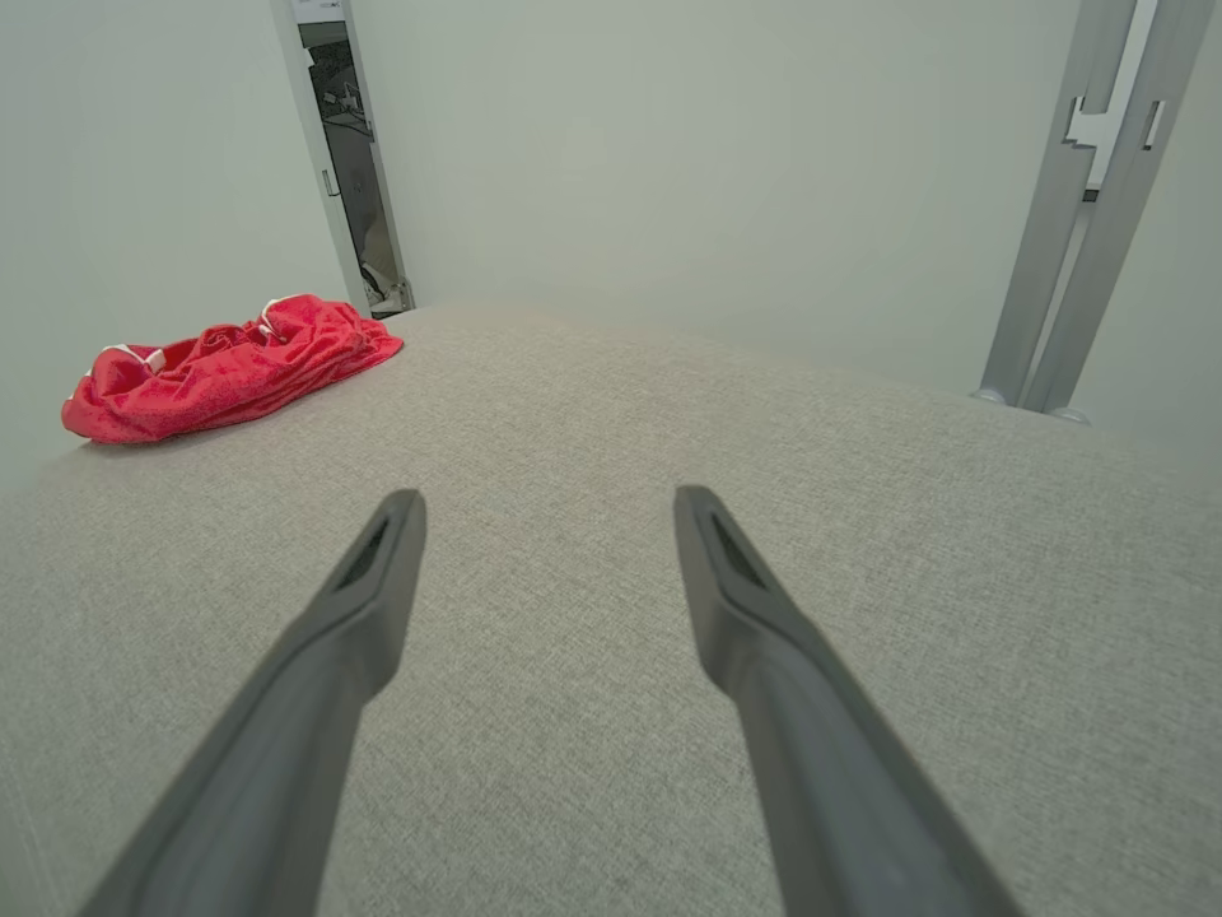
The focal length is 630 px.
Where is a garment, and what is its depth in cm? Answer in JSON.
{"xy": [200, 383], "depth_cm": 42.5}
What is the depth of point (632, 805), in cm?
18.8
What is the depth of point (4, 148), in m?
0.659
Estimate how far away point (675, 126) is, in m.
0.728
